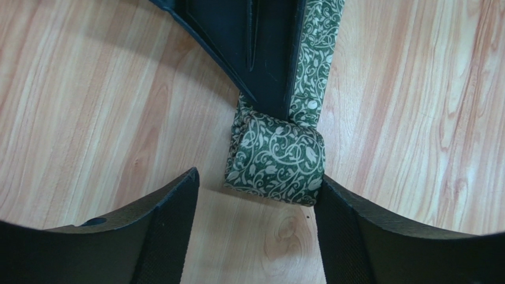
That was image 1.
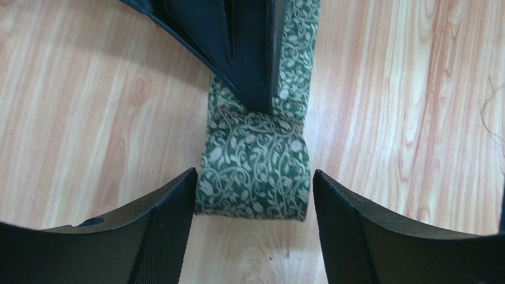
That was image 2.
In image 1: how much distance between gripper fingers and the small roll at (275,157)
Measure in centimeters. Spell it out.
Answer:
Three centimetres
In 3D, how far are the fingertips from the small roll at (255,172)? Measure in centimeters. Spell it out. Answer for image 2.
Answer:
Three centimetres
